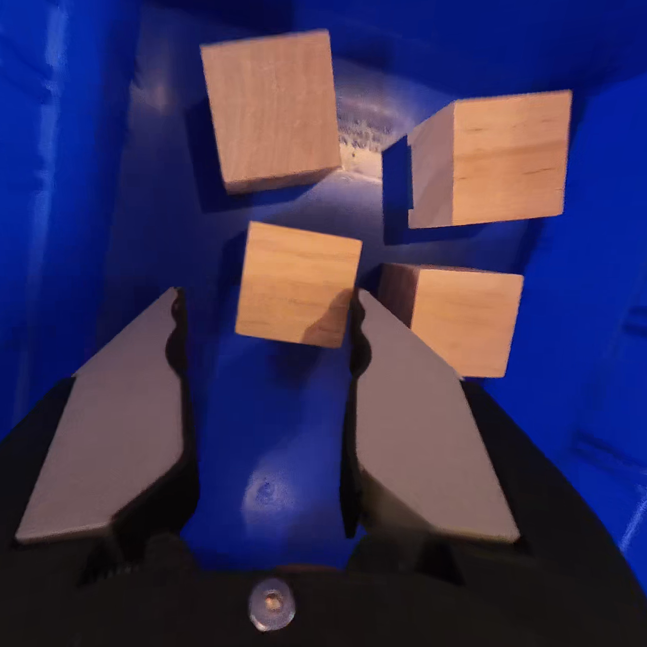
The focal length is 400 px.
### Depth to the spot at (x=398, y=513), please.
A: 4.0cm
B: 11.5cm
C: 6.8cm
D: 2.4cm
C

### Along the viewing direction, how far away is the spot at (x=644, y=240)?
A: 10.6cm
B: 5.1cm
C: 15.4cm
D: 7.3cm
C

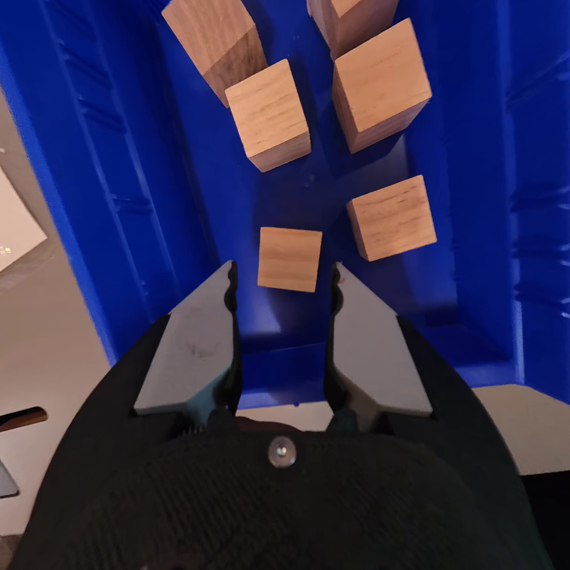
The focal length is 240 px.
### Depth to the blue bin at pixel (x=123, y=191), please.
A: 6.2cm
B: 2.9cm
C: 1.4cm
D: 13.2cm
D

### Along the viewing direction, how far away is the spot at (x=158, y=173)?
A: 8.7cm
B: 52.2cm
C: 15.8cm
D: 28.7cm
C

